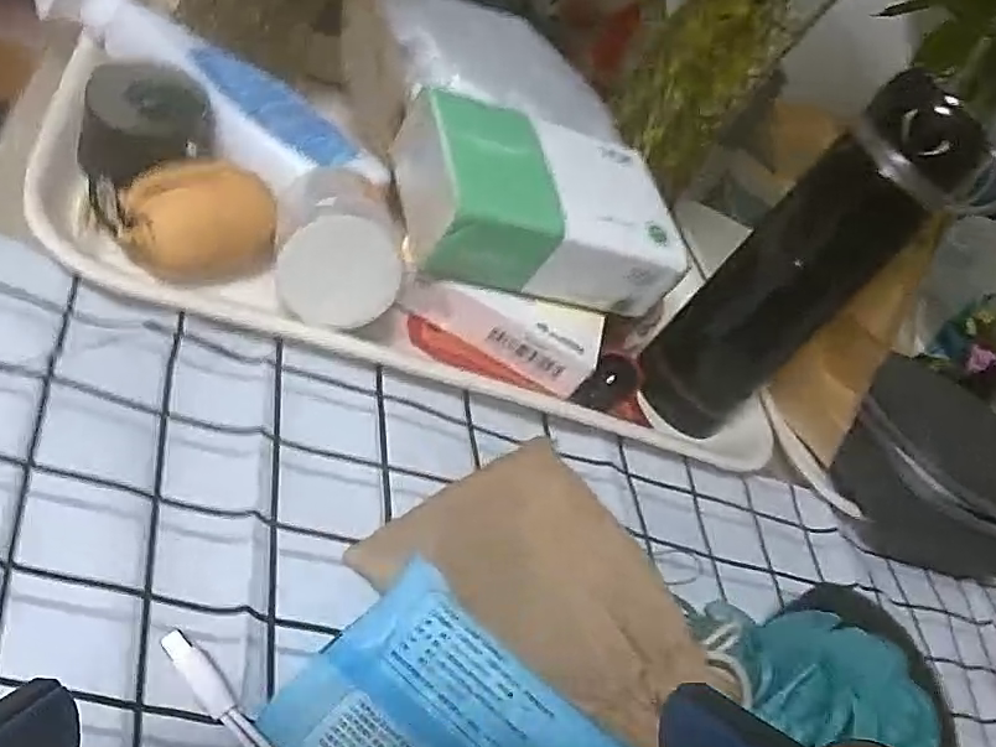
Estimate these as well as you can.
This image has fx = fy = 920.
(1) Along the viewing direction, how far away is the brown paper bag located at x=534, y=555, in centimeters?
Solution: 33.8 centimeters
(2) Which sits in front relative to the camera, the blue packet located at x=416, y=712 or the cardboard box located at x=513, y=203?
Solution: the blue packet
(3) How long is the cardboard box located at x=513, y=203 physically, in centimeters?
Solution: 15.2 centimeters
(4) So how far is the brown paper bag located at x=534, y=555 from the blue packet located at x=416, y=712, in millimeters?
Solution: 84 millimeters
